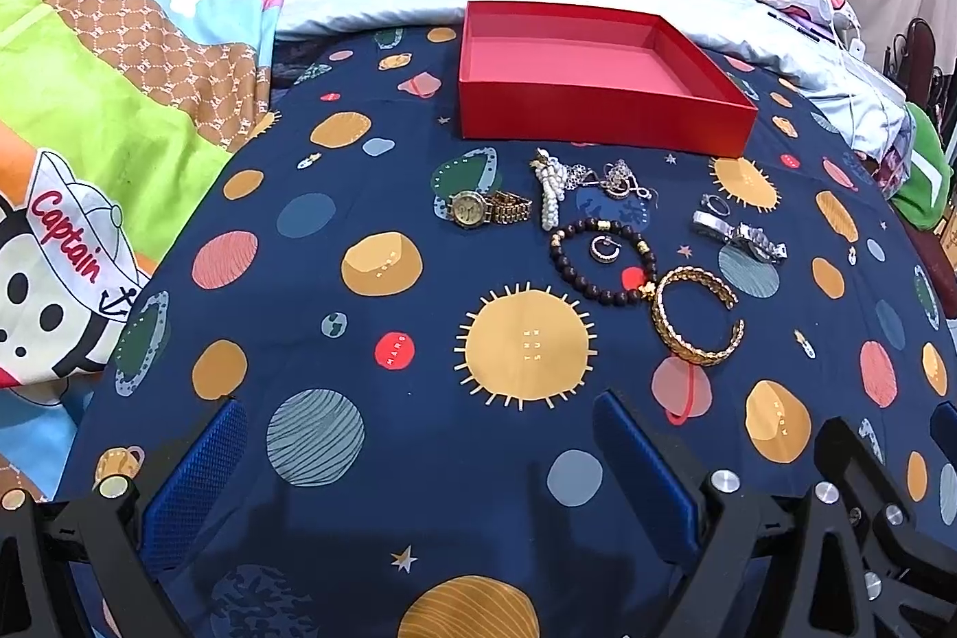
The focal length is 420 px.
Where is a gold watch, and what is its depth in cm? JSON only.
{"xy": [471, 207], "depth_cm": 24.8}
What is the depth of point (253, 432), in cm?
18.2
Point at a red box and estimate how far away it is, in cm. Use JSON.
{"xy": [544, 71], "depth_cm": 37.7}
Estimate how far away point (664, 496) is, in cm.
6.7
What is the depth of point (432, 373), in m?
0.195
